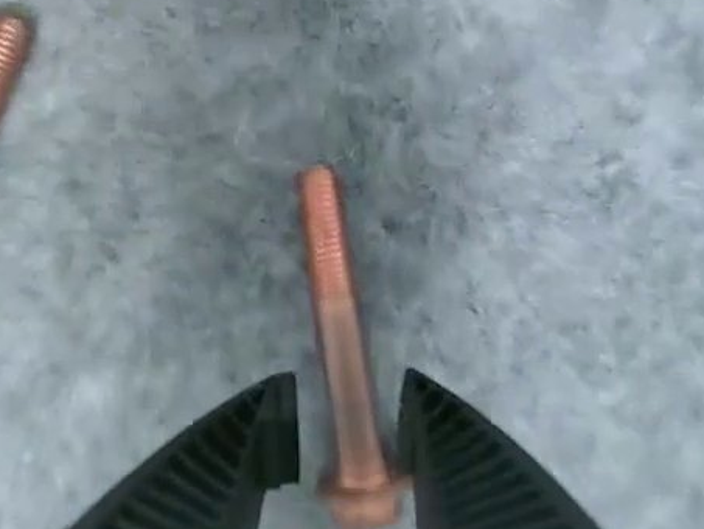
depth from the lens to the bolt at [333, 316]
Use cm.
14.6 cm.
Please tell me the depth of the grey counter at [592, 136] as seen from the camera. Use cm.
Approximately 15.2 cm.
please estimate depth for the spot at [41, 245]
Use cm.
15.4 cm.
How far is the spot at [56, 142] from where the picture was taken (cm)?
15.3 cm.
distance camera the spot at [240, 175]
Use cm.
I'd estimate 15.3 cm.
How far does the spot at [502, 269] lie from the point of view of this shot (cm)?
It's about 15.4 cm away.
